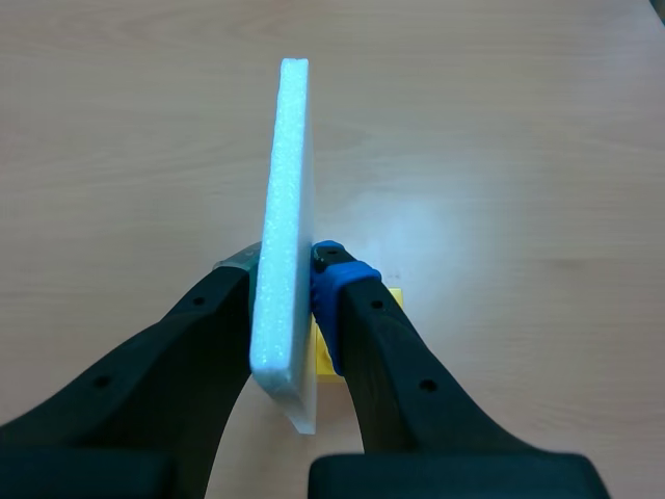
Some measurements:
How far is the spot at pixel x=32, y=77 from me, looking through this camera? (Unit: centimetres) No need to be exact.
25 centimetres
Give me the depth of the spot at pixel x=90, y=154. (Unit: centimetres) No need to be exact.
23 centimetres
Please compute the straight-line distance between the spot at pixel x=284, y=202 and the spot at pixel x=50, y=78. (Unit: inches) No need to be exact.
10 inches
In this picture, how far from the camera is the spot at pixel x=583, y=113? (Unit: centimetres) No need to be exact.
27 centimetres
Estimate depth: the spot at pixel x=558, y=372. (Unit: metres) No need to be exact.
0.19 metres
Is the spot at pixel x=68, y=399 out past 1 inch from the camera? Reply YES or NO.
YES
